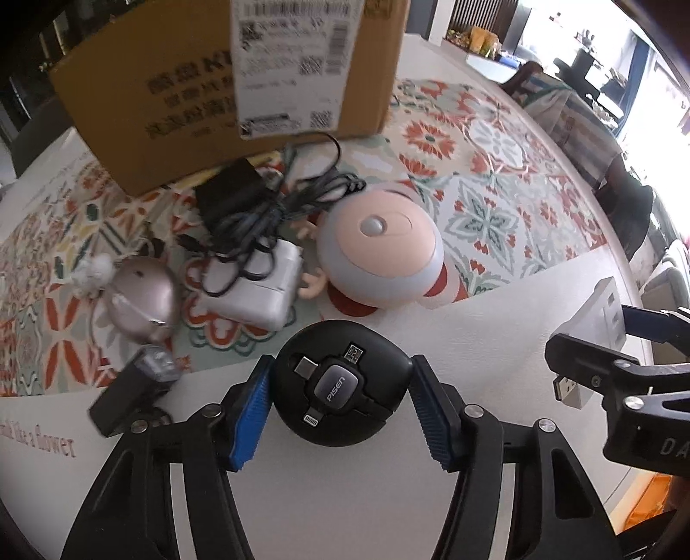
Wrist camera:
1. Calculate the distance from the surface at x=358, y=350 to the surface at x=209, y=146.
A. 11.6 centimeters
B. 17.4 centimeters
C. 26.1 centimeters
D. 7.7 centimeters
B
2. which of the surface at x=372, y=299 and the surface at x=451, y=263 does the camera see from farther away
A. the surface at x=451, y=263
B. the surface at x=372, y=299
A
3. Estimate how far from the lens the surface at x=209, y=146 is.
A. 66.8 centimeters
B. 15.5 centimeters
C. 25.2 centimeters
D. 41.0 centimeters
B
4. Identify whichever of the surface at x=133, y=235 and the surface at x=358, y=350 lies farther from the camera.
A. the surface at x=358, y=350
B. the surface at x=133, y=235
B
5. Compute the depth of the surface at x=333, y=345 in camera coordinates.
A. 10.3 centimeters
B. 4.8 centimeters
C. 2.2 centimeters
A
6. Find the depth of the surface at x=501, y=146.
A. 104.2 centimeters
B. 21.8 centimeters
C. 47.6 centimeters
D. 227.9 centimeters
B
